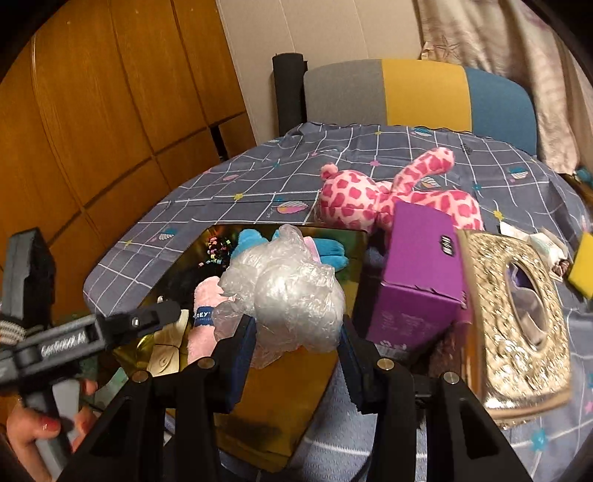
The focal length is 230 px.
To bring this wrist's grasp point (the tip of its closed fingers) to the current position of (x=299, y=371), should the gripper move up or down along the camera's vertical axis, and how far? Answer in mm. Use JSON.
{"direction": "down", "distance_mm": 78}

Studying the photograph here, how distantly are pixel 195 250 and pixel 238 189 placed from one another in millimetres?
288

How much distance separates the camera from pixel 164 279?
12.06 inches

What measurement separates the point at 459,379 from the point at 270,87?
148.7cm

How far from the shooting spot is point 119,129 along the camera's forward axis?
1.873ft

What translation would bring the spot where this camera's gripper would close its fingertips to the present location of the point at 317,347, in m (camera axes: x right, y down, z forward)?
(0.010, 0.006, -0.024)

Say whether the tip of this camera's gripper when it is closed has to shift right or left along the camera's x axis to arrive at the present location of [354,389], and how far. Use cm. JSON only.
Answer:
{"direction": "right", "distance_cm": 2.2}

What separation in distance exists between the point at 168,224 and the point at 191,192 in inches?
7.48

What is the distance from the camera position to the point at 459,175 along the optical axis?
18.93 inches

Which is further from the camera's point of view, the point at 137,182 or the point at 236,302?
the point at 137,182

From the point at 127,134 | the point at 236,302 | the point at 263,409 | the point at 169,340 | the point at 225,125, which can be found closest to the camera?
the point at 236,302

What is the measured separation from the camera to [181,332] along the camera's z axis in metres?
0.261

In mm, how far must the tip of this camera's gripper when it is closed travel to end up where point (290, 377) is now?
117

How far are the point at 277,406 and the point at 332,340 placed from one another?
14.1cm

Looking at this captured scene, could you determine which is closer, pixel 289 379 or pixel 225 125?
pixel 289 379

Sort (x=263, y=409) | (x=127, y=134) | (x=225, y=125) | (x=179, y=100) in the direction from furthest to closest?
(x=225, y=125) → (x=179, y=100) → (x=127, y=134) → (x=263, y=409)

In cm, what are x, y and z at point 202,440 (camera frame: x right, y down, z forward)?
(-2.4, 4.8, 4.2)

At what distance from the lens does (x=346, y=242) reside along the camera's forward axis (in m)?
0.289

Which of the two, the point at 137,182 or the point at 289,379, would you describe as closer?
the point at 289,379

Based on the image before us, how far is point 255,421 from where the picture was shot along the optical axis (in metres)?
0.180

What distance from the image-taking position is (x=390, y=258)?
14.2 cm

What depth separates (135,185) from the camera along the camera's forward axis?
2.341 feet

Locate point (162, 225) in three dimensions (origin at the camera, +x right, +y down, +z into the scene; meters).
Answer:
(-0.375, -0.095, 0.565)

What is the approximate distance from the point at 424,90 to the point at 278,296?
39.57 inches

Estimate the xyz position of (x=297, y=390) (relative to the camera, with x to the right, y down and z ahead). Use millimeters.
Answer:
(3, 130, 198)

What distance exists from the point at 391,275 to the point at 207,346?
0.189 metres

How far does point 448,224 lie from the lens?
160 millimetres
